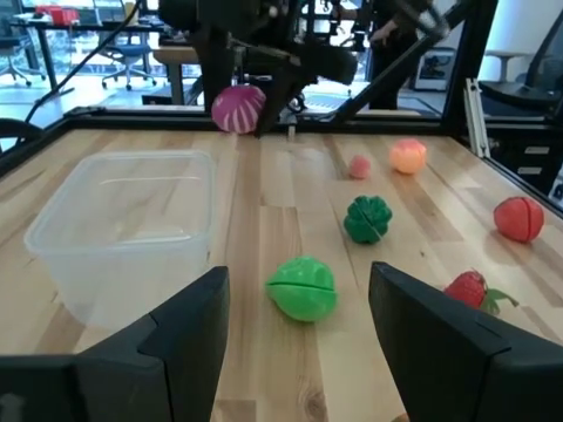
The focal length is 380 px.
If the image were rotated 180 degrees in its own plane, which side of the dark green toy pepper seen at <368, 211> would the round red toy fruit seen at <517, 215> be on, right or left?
Left.
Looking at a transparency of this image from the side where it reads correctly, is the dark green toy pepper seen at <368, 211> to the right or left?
Right.
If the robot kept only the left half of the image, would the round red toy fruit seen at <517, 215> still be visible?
No.
